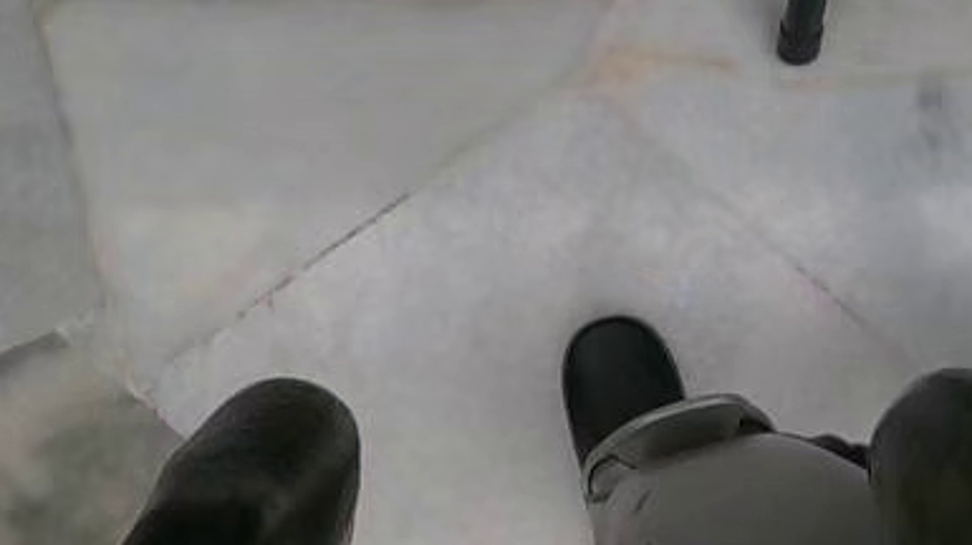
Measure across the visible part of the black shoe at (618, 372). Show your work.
Real span ≈ 6.7 cm
Opposite edges: (566, 405), (664, 343)
Span in pixels = √((664 - 566)² + (405 - 343)²) = 116 px
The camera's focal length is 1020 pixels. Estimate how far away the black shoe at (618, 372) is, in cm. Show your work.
Depth = focal length · real span / span in pixels = 1020 · 6.7 / 116 = 58.9 cm
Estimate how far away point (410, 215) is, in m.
0.588
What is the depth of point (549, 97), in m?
0.577
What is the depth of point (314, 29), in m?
0.574
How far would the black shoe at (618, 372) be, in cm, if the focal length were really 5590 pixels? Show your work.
Depth = focal length · real span / span in pixels = 5590 · 6.7 / 116 = 322.9 cm
